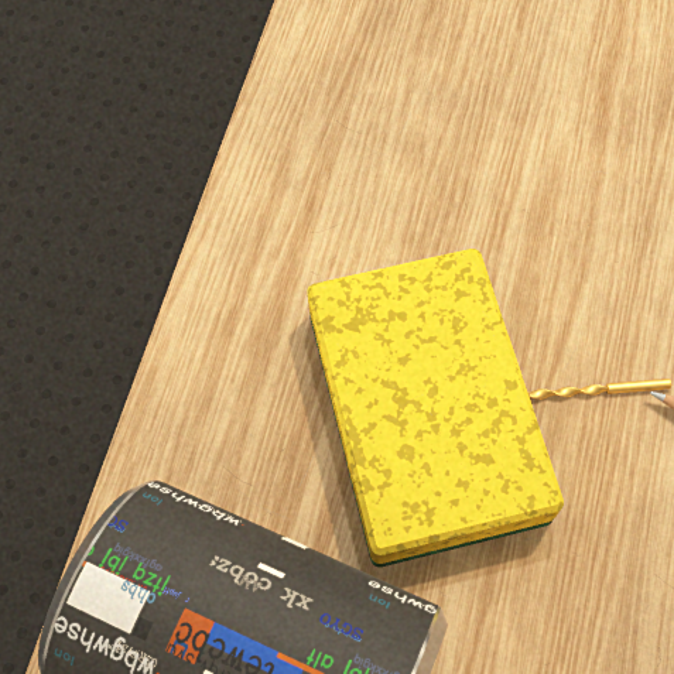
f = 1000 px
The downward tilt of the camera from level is 66°.
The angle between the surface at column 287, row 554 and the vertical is 37°.
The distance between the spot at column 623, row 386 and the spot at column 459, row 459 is 8 cm.
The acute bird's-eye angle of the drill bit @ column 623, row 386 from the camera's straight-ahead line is 89°.
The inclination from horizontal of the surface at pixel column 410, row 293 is 0°.
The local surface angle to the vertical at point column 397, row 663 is 72°.
